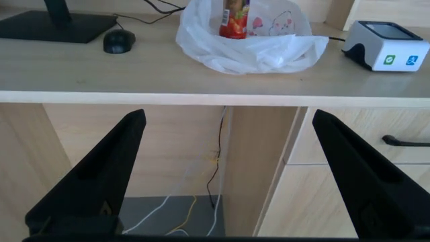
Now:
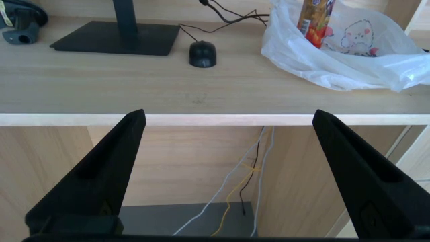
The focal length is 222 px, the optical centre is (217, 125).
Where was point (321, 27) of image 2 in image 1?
[240, 17]
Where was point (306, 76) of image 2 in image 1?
[202, 60]
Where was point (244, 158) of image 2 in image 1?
[207, 151]
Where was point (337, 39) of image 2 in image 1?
[265, 29]
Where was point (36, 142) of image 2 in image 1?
out of view
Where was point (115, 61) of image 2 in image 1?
[32, 47]
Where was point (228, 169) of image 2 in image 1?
[193, 161]
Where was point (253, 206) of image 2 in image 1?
[220, 199]
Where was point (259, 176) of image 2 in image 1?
[222, 169]
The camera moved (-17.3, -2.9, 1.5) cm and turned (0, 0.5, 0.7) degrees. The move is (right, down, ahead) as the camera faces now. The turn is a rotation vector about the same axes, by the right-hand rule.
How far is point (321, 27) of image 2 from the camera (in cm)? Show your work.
Same point in image 1: (240, 17)
Lens distortion: small
Without the rotation = (240, 17) rotated by (0, -0.5, -0.7) degrees = (237, 17)
Parallax in x = 237 - 321 = -84 px
Pixels from centre = 237 - 217 = 20 px
Depth = (focal length * move right - pixels from centre * move ahead) / parallax = (222 * (-17.3) - 20 * 1.5) / (-84) = (-3840.6 - 30) / (-84) = -3870.6 / (-84) = 46.1 cm
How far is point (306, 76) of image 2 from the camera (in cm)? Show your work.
Same point in image 1: (202, 60)
Lens distortion: small
Without the rotation = (202, 60) rotated by (0, -0.5, -0.7) degrees = (199, 60)
Parallax in x = 199 - 306 = -107 px
Pixels from centre = 199 - 217 = -18 px
Depth = (focal length * move right - pixels from centre * move ahead) / parallax = (222 * (-17.3) - (-18) * 1.5) / (-107) = (-3840.6 - (-27)) / (-107) = -3813.6 / (-107) = 35.6 cm
